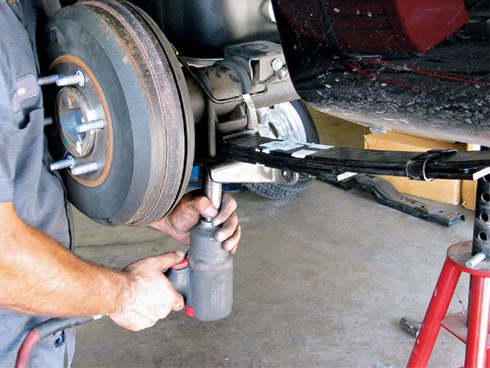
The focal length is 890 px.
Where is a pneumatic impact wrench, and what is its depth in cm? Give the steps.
Location: (205, 268)
Edge pixels: (203, 320), (208, 169)
Apparent size = √((208 - 203)² + (320 - 169)²) = 151 px
Actual size ≈ 24.0 cm
Depth = focal length × actual size / apparent size = 890 × 24.0 / 151 = 141.5 cm
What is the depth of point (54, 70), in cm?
127.8
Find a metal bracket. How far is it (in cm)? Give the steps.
Location: (398, 199)
Edge pixels: (319, 178), (460, 221)
Apparent size = √((460 - 319)² + (221 - 178)²) = 147 px
Actual size ≈ 45.9 cm
Depth = focal length × actual size / apparent size = 890 × 45.9 / 147 = 277.9 cm
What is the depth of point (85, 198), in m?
1.301
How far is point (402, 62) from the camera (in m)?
1.041
